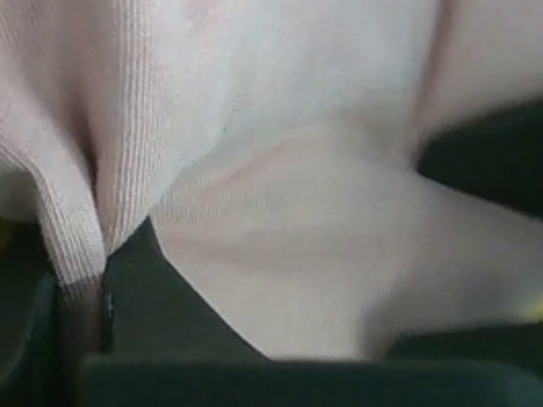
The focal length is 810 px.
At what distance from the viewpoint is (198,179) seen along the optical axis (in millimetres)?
163

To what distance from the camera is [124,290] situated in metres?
0.10

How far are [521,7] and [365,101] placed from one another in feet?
0.16

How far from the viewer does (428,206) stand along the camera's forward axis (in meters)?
0.22

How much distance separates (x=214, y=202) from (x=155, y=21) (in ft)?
0.20

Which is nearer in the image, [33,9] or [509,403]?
[509,403]

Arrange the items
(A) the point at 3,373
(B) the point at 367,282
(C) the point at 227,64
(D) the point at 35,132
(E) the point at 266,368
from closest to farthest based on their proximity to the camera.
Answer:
1. (E) the point at 266,368
2. (A) the point at 3,373
3. (D) the point at 35,132
4. (C) the point at 227,64
5. (B) the point at 367,282

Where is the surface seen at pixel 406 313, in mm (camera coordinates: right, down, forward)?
(33, 27, 218)

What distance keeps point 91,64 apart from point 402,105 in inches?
4.39

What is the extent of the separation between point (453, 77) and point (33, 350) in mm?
159

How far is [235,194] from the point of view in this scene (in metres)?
0.17

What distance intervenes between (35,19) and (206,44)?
3.7 cm

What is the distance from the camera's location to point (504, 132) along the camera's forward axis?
0.20 metres

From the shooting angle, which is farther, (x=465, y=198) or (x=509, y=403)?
(x=465, y=198)

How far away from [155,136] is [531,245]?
138 mm

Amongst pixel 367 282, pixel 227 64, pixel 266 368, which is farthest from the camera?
pixel 367 282

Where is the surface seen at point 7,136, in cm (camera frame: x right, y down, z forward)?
(-3.6, -0.9, 10.7)

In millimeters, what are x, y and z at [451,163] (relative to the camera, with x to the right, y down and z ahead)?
(44, -11, 213)

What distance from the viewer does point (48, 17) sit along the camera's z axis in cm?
11.4

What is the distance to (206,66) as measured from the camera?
0.14 m

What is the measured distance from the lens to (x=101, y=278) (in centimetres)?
10.0

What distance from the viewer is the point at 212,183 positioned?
0.17m
